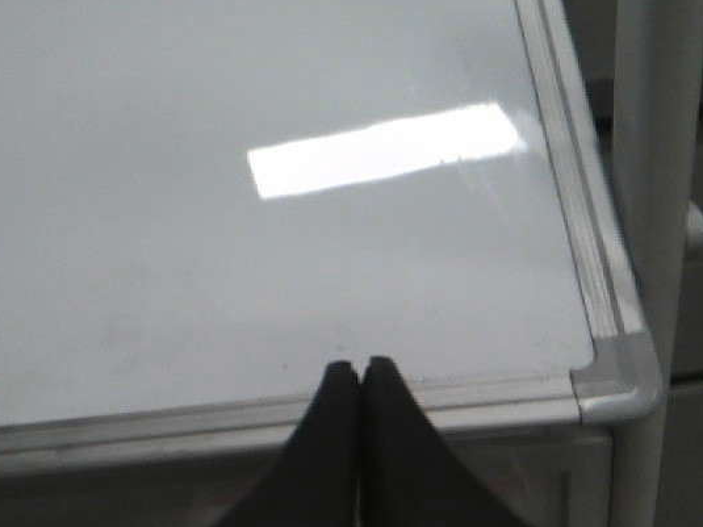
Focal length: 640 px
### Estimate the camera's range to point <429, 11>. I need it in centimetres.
29.7 centimeters

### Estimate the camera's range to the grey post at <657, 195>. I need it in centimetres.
23.1 centimeters

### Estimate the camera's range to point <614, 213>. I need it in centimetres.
25.4 centimeters

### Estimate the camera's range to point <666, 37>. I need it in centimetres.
20.1 centimeters

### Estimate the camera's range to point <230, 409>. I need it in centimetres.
25.2 centimeters

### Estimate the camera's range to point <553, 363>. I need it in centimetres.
24.4 centimeters

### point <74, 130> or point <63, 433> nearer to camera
Point <63, 433>

